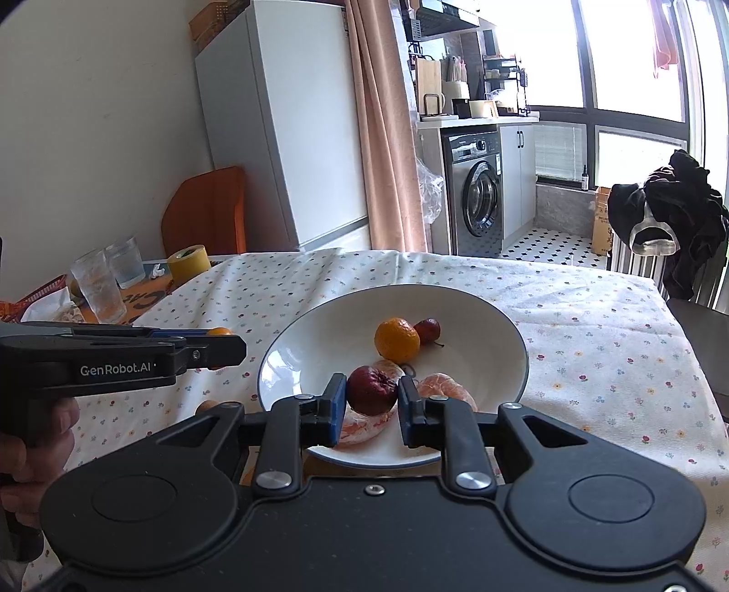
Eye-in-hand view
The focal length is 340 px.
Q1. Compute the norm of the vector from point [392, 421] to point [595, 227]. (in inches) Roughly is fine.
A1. ~92 inches

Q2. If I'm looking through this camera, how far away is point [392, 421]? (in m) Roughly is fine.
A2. ~0.23 metres

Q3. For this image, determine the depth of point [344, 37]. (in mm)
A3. ~943 millimetres

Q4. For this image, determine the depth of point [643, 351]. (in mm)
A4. ~243 millimetres

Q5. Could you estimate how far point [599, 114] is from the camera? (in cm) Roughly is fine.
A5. ~179 centimetres

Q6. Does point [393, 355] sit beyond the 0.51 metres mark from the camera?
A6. No

